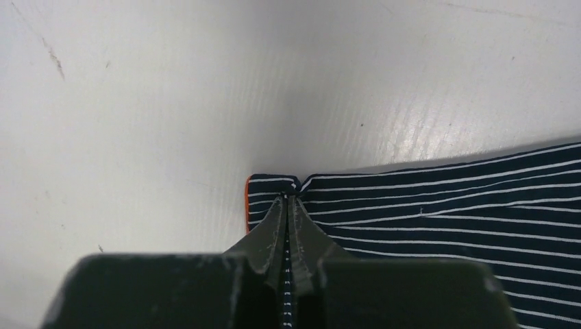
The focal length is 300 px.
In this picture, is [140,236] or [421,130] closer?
[421,130]

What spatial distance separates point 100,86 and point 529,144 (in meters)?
0.21

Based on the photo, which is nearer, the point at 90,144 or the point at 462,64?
the point at 462,64

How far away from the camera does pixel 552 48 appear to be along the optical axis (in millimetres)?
116

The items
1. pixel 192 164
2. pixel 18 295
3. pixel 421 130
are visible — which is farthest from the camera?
pixel 18 295

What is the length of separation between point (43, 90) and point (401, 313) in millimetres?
209

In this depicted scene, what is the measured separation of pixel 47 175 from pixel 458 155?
229 mm

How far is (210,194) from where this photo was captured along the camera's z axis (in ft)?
0.53

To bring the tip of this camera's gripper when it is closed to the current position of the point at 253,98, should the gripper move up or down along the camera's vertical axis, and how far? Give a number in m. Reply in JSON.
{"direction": "up", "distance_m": 0.050}

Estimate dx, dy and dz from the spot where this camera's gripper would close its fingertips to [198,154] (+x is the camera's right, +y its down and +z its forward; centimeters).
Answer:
(-4.8, -2.3, 0.6)

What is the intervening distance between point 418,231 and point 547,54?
9.0cm

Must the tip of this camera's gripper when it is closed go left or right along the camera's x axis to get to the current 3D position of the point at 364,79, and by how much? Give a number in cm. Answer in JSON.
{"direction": "right", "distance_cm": 3.5}

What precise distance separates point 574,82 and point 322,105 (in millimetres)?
101

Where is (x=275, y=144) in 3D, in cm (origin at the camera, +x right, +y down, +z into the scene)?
(-0.8, -0.9, 14.6)

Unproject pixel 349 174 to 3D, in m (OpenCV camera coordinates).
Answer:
(0.029, 0.005, 0.143)

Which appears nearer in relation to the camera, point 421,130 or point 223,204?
point 421,130

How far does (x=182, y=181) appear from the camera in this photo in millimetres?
161

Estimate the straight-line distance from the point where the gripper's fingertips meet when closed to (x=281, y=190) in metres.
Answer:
0.005

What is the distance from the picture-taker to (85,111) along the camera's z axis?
6.38 inches

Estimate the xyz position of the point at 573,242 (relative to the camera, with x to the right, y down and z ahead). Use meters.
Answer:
(0.126, 0.035, 0.130)

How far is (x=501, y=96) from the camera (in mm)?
123

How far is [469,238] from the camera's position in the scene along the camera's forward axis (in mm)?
139

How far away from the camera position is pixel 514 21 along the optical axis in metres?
0.12

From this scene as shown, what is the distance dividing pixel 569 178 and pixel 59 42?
0.25m

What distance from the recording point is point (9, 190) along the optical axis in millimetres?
187

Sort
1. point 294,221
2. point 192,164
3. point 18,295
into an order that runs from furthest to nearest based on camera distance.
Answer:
point 18,295 → point 192,164 → point 294,221

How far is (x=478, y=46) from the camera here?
12.0cm
